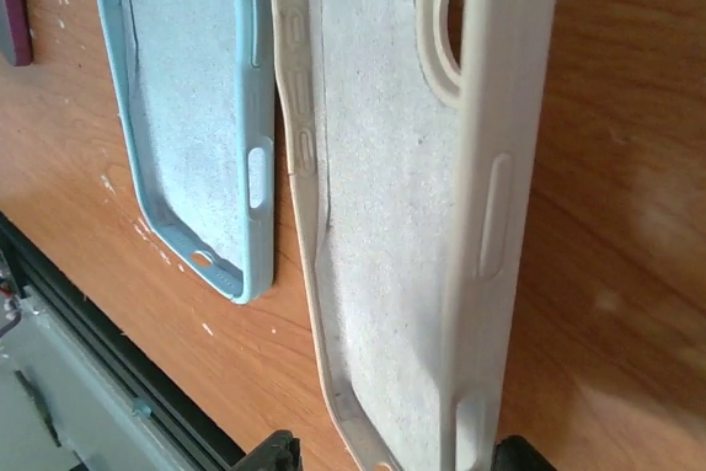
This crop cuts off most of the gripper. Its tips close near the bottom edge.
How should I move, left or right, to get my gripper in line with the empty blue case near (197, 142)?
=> left
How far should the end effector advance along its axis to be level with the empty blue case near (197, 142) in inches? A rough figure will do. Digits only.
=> 4
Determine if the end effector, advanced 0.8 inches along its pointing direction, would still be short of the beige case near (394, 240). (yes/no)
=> yes
